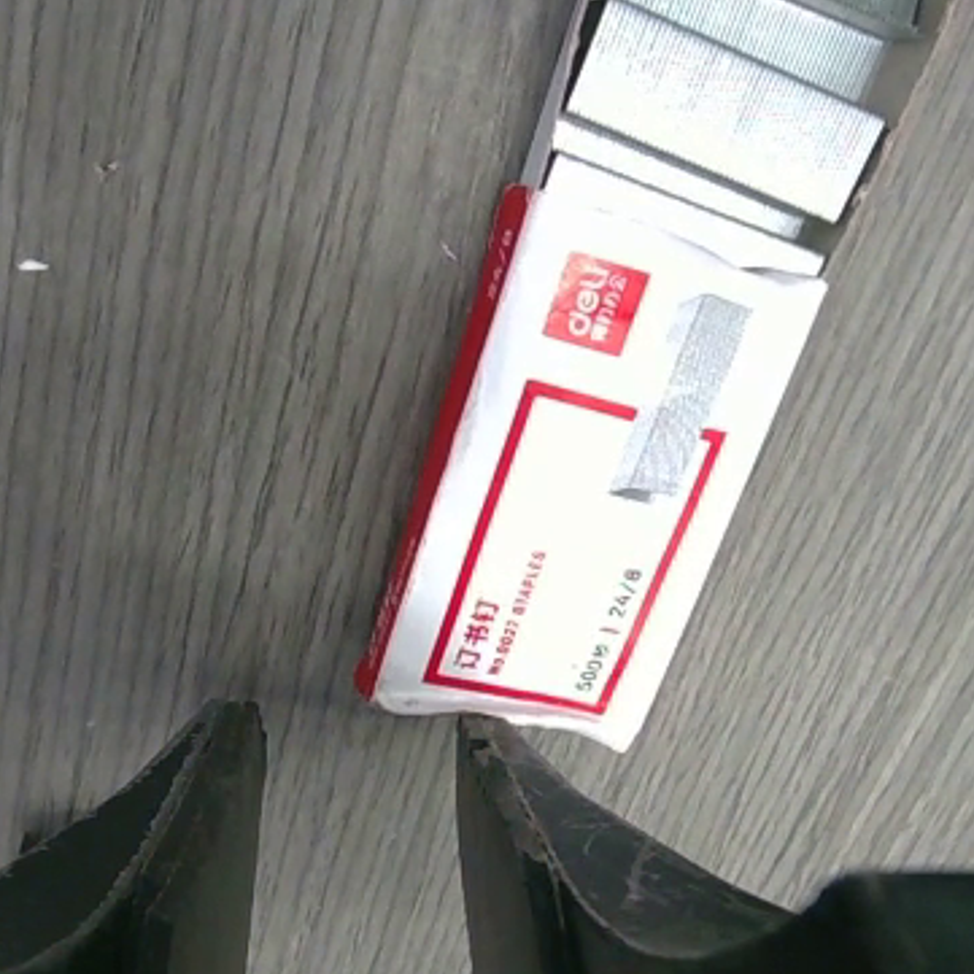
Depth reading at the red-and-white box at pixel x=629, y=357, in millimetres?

Approximately 125 millimetres.

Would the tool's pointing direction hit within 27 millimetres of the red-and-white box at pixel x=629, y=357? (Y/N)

N.

